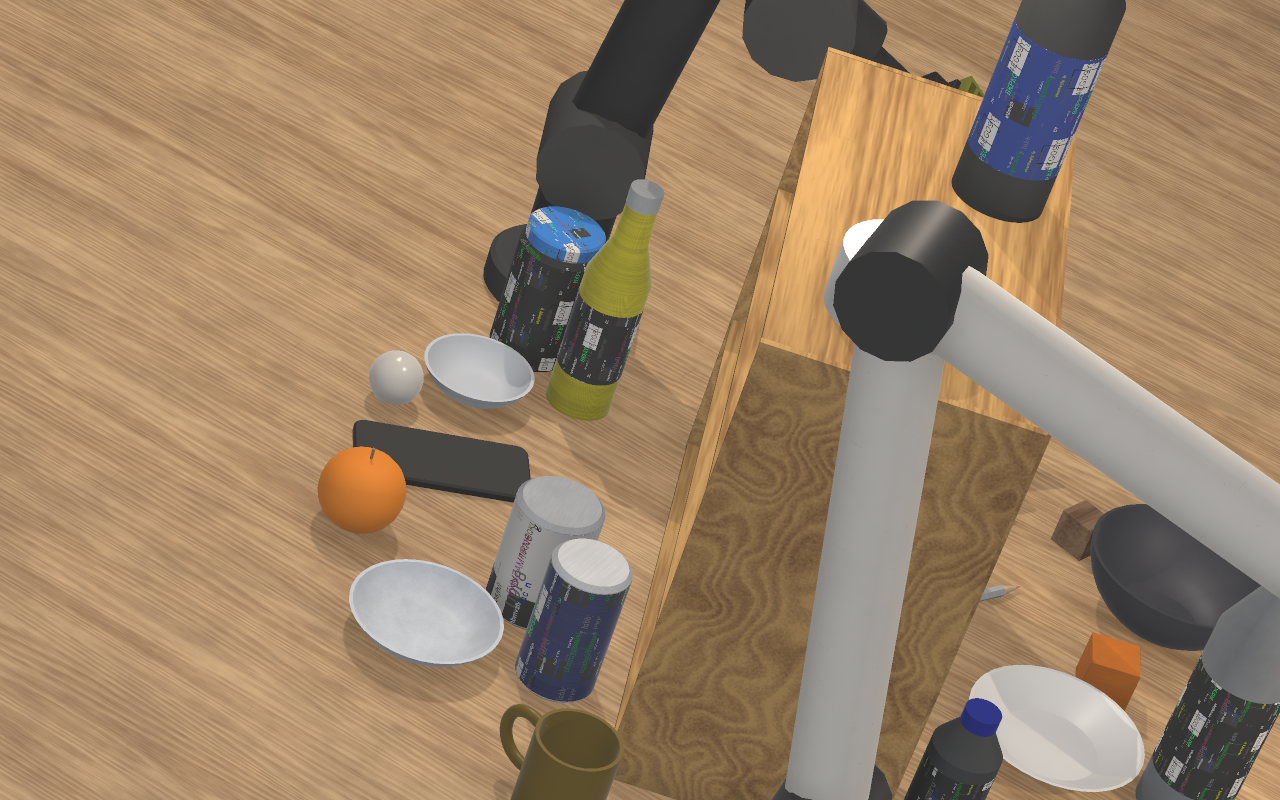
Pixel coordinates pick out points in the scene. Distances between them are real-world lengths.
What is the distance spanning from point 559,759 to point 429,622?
0.634ft

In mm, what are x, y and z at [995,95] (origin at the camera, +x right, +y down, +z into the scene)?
(273, -234, 2494)

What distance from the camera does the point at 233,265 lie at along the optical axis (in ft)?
9.68

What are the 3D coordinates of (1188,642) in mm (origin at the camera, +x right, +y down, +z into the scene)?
(477, 211, 2821)

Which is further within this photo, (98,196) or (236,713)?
(98,196)

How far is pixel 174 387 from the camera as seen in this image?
2775mm

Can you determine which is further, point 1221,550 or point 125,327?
point 125,327

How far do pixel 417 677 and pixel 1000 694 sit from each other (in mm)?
509

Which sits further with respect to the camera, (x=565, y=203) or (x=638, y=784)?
(x=565, y=203)

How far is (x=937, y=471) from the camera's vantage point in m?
2.33

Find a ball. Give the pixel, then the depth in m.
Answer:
(396, 377), 2.811 m

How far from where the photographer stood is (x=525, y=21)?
3480 mm

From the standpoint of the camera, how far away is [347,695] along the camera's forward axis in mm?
2515

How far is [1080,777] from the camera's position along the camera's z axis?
2681 mm

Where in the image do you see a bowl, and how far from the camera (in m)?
(426, 612), 2.617 m

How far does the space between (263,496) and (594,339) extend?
34.7cm

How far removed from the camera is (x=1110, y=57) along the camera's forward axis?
3.81m

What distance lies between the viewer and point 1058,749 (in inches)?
106.43

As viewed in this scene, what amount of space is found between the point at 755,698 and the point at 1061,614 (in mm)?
500
